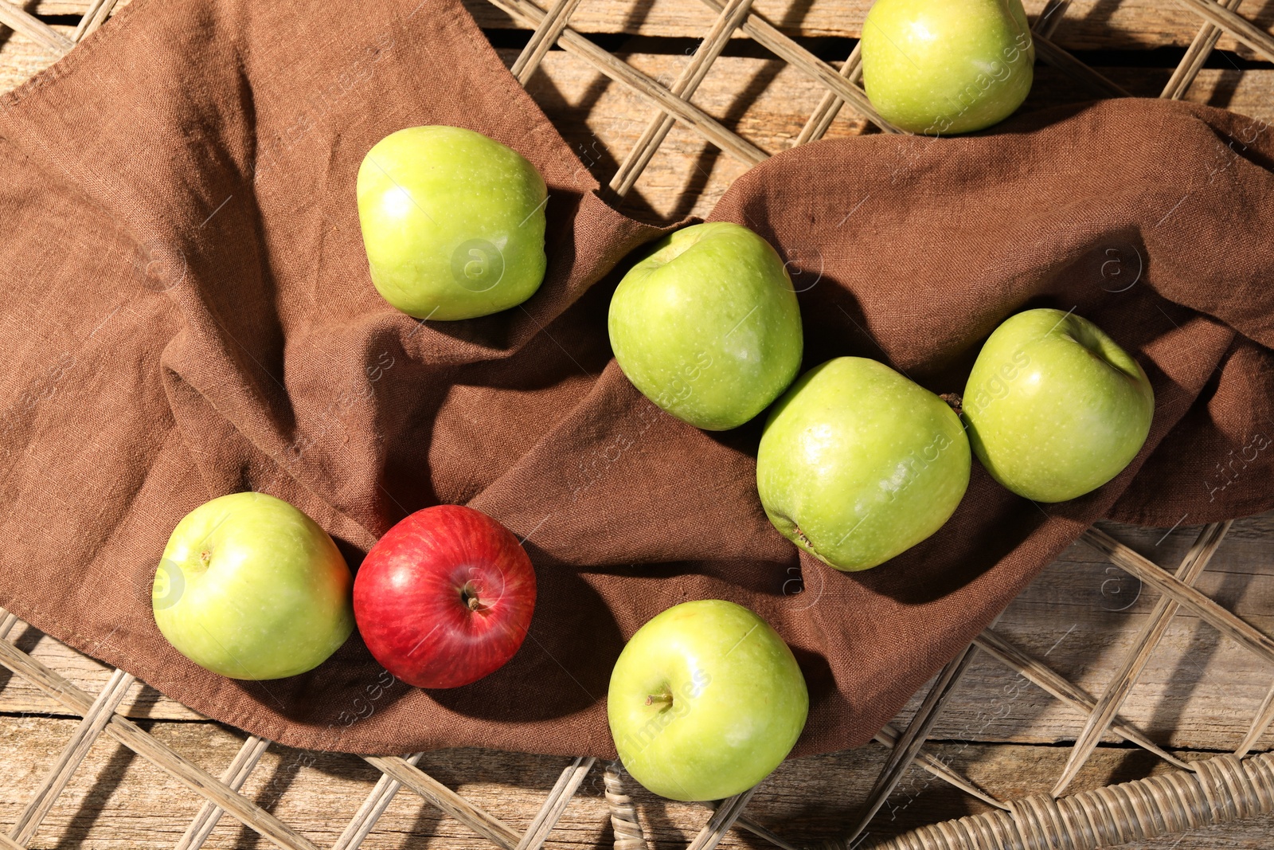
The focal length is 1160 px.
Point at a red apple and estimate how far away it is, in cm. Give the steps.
Pixel: (445, 597)
Endpoints: (384, 665), (506, 529)
Span in the image = √((506 - 384)² + (665 - 529)²) = 183 px
True span ≈ 6.9 cm
Distance from the camera = focal length × true span / span in the image = 1160 × 6.9 / 183 = 43.7 cm
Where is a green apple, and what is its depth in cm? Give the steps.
Pixel: (861, 464)
Endpoints: (760, 492), (963, 433)
Span in the image = √((963 - 760)² + (492 - 433)²) = 211 px
True span ≈ 7.8 cm
Distance from the camera = focal length × true span / span in the image = 1160 × 7.8 / 211 = 42.9 cm
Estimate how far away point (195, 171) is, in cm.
47.4
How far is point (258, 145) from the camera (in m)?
0.489
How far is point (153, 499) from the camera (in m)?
0.475
